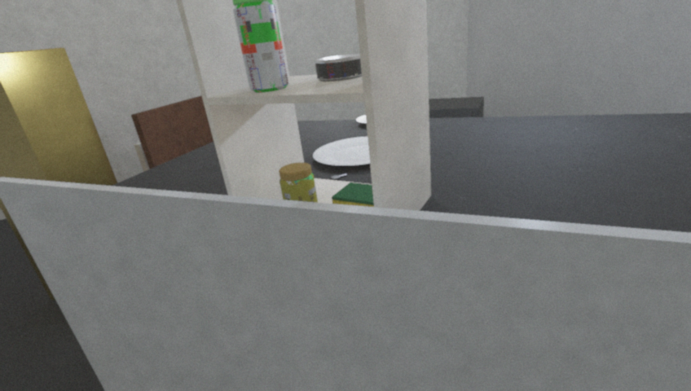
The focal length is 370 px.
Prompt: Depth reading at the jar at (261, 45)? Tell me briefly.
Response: I'd say 56.1 cm.

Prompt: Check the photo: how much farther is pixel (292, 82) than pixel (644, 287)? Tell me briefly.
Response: Estimated 31.2 cm.

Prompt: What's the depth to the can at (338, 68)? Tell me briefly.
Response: Roughly 60.7 cm from the viewpoint.

